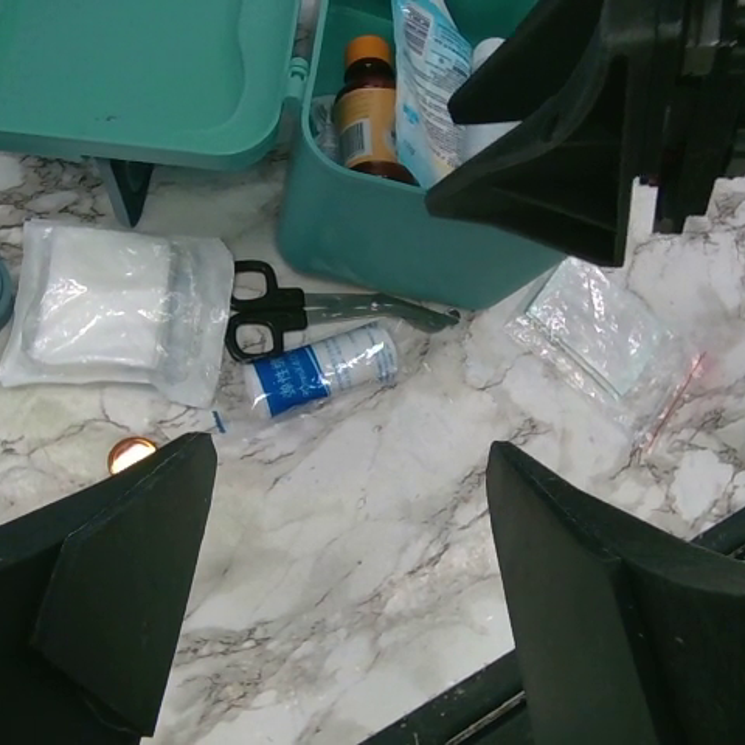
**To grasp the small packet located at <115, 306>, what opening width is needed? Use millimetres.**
Roughly 106 millimetres

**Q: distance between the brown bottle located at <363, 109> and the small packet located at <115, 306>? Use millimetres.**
Roughly 172 millimetres

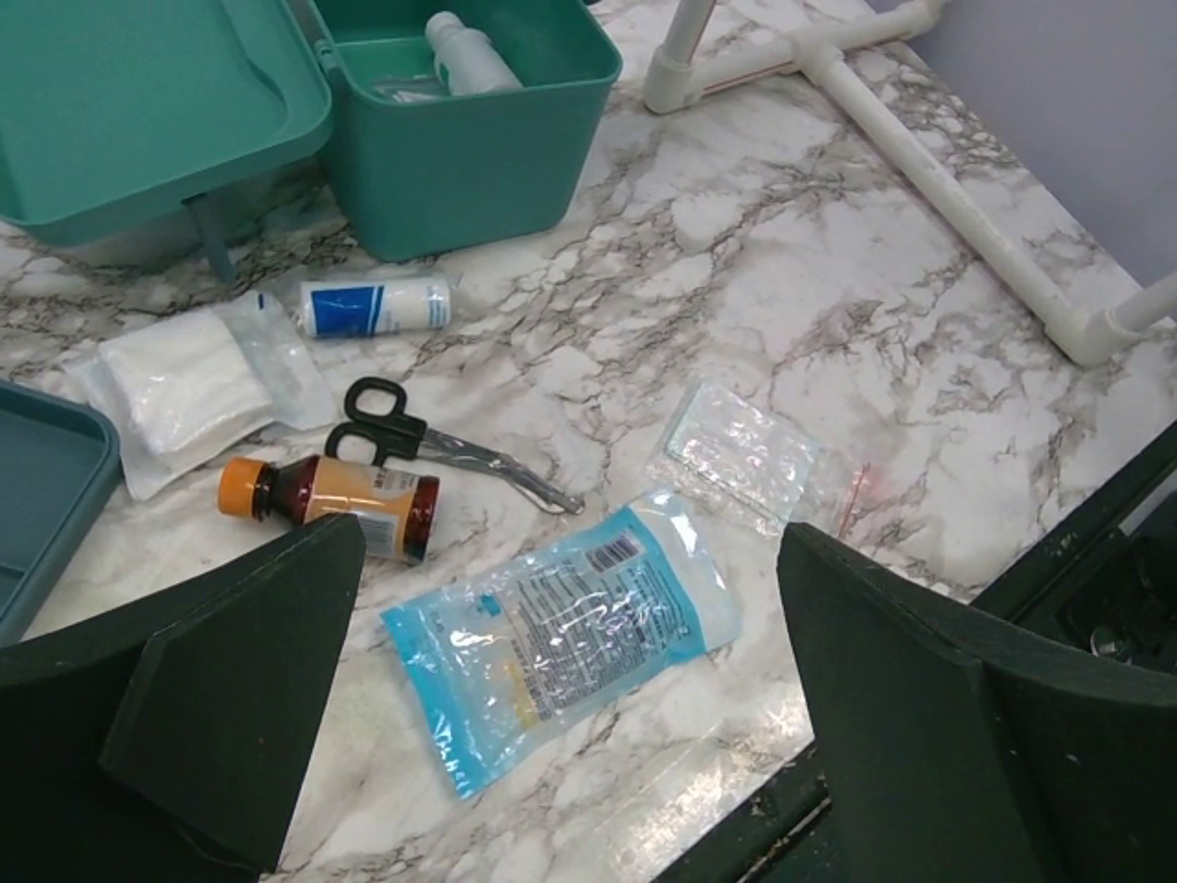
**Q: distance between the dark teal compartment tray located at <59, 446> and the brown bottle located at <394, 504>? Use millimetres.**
Roughly 173 millimetres

